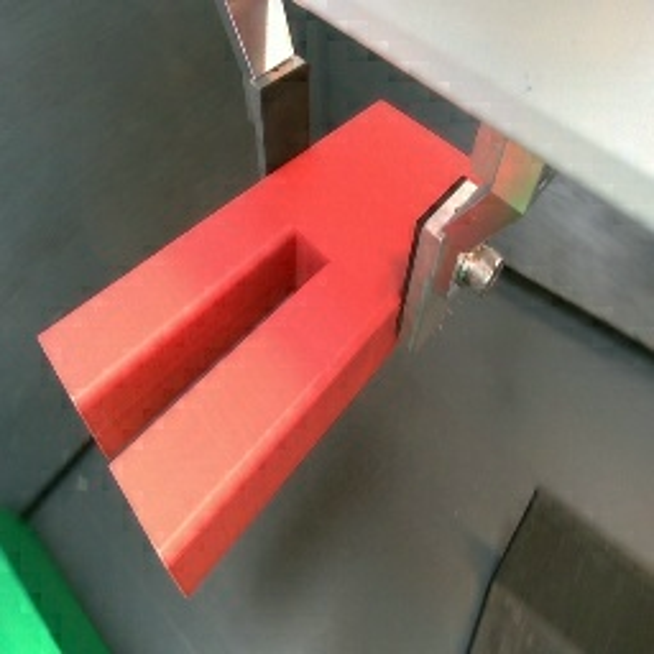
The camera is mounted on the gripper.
> depth check: the spot at <42, 208> vs the spot at <494, 70>, which is farther
Format: JSON
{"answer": "spot at <42, 208>"}
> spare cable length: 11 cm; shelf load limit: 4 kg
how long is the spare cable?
11 cm
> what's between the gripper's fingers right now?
a red u-shaped block
> Say which is nearer to the lens: the red block located at <243, 358> or the spot at <443, 136>. Format: JSON
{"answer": "red block located at <243, 358>"}
> How far away from the viewer does the spot at <307, 323> sit? (Unit: inches) Format: JSON
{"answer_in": 5}
> Are the camera and the spot at <223, 121> more than 6 in apart? Format: JSON
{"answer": true}
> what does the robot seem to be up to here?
picking up or moving a block
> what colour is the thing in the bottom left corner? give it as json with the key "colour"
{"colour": "green"}
